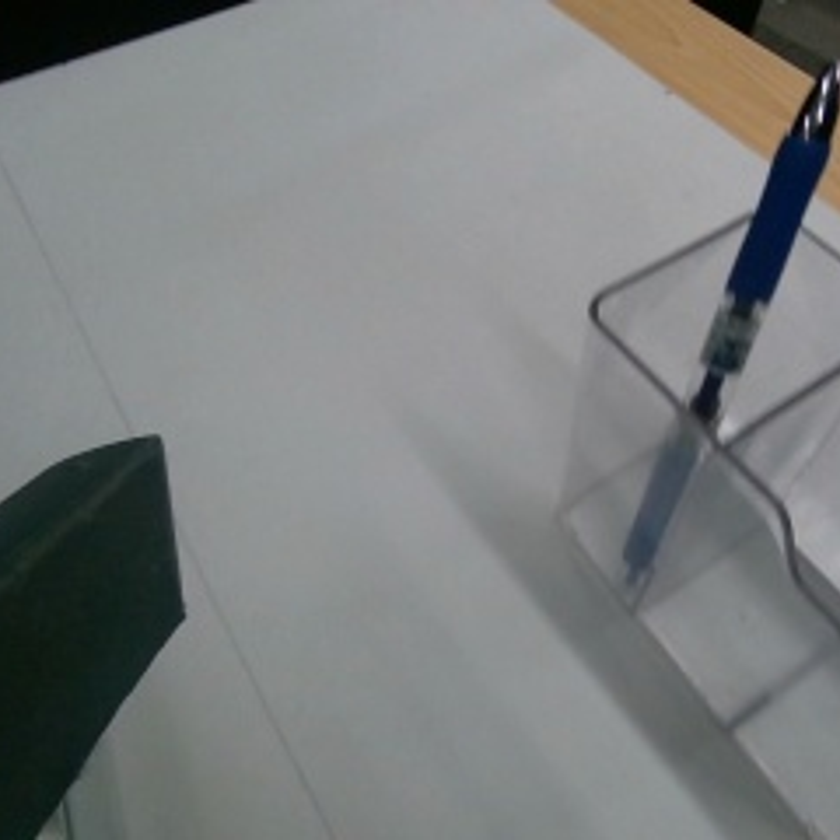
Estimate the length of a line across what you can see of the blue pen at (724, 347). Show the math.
Real size: about 13.9 cm
Edge pixels: (630, 583), (838, 63)
Size in pixels = sqrt((838 - 630)^2 + (583 - 63)^2) = 560 px
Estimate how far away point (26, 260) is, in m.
0.320
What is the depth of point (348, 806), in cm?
20.5
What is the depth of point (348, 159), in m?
0.356
